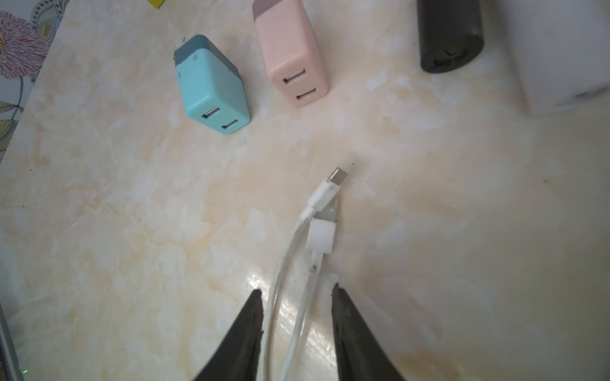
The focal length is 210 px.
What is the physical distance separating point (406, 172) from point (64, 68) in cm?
44.3

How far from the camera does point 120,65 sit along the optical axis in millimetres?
236

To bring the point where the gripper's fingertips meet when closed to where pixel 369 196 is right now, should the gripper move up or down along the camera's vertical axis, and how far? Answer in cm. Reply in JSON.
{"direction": "up", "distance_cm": 4.4}

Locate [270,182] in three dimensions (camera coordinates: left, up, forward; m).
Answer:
(0.018, 0.000, 0.141)

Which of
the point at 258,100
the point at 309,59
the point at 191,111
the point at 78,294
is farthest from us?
the point at 78,294

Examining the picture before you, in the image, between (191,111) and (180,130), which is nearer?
(191,111)

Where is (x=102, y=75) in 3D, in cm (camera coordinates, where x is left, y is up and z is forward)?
(22.8, 11.7, 24.8)

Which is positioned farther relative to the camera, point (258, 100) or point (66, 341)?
point (66, 341)

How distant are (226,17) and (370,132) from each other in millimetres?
158

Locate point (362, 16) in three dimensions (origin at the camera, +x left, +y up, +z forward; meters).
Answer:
(-0.040, 0.097, 0.133)

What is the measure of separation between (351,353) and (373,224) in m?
0.057

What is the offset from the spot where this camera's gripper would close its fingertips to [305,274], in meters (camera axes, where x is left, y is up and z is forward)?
(-0.004, 0.001, 0.028)

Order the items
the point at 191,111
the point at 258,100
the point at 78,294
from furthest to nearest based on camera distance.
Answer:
the point at 78,294 → the point at 258,100 → the point at 191,111

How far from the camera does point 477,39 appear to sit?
92 mm

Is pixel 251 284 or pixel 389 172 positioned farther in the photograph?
pixel 251 284

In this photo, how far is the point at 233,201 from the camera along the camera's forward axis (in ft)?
0.494

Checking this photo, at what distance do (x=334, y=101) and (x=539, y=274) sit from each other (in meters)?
0.121

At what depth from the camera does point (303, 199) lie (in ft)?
0.428

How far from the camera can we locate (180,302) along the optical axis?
0.156 m

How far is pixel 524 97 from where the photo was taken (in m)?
0.097

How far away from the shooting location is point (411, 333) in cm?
10.0

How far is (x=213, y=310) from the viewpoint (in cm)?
14.4

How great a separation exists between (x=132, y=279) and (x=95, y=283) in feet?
0.172

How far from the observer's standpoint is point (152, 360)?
0.158 meters

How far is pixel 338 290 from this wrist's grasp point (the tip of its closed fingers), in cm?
2.1

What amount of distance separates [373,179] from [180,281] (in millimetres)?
153

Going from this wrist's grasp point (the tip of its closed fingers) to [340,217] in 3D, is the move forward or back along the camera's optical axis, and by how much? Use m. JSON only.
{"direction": "forward", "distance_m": 0.025}
